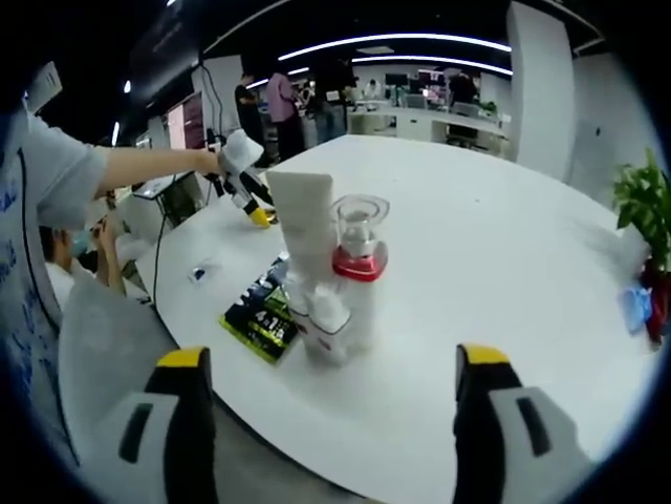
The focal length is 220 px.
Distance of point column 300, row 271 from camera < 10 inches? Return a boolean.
true
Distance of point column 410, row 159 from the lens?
I'd say 699 millimeters.
